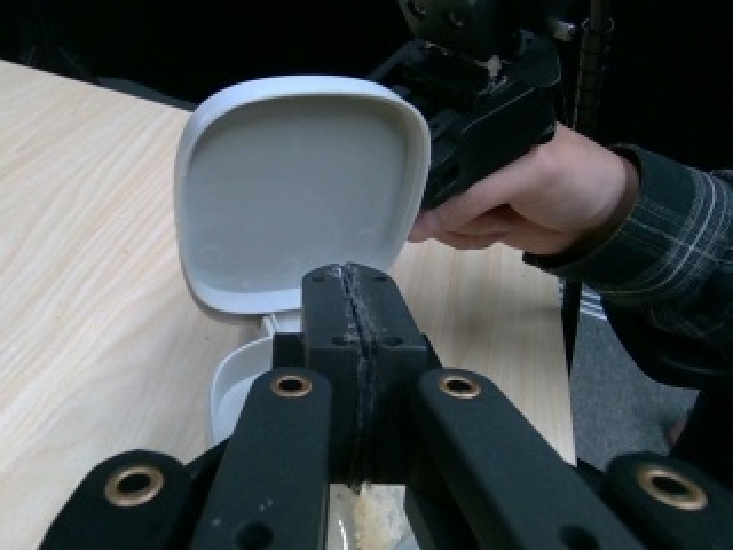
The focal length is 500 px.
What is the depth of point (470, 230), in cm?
25.0
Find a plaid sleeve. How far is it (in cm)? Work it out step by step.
Location: (690, 264)
Endpoints: (651, 322), (717, 173)
Size in the image = √((717 - 651)² + (322 - 173)²) = 163 px
True size ≈ 8.3 cm
Distance from the camera = focal length × true size / size in the image = 500 × 8.3 / 163 = 25.5 cm
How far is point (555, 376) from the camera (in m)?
0.304
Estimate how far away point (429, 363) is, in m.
0.085
